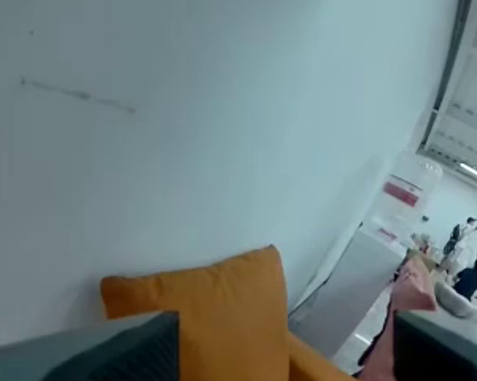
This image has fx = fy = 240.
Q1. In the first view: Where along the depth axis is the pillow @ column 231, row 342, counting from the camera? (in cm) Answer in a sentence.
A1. The camera is 31.7 centimetres from the pillow @ column 231, row 342.

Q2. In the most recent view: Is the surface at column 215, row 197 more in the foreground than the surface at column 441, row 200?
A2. yep

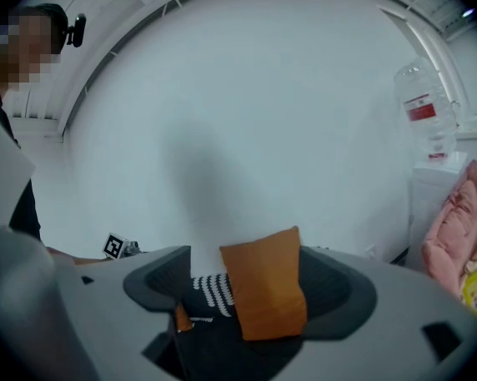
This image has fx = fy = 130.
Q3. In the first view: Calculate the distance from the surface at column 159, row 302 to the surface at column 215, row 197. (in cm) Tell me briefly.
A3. Around 15.7 centimetres, point to point.

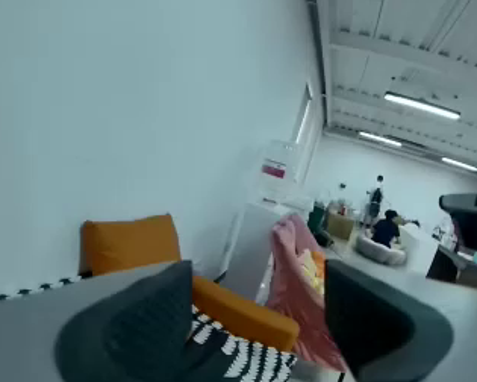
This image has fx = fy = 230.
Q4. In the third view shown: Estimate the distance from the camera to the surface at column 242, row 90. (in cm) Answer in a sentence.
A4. Its depth is about 119.0 centimetres.

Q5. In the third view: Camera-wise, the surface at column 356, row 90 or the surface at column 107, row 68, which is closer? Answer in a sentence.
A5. The surface at column 107, row 68 is nearer the lens.

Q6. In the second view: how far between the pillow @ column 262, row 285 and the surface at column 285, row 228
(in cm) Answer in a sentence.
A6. I'd say 27.0 centimetres.

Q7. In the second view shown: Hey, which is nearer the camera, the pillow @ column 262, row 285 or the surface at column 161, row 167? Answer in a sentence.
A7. It looks like the pillow @ column 262, row 285 is nearer.

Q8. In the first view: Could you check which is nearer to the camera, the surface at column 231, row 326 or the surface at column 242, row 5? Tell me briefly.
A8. Should be the surface at column 242, row 5.

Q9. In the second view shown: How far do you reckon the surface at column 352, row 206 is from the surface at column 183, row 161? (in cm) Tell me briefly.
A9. Close to 86.1 centimetres.

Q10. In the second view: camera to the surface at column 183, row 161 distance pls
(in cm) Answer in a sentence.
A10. I'd say 58.1 centimetres.

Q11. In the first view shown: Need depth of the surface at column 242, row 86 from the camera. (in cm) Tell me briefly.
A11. Depth: 28.3 centimetres.

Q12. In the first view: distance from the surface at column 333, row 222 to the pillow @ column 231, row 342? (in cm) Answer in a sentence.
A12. I get 81.7 centimetres.

